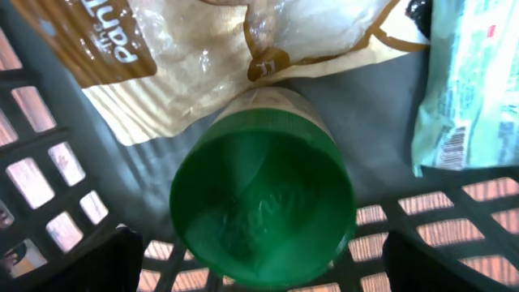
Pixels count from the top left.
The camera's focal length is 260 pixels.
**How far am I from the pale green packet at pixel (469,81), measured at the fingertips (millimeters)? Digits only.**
125

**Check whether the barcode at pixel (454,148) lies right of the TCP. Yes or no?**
Yes

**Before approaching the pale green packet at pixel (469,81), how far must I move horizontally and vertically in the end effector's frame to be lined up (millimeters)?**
102 to the right and 45 up

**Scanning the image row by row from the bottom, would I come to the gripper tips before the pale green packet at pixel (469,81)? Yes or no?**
Yes

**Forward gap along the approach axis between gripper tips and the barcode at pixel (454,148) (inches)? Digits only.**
2.2

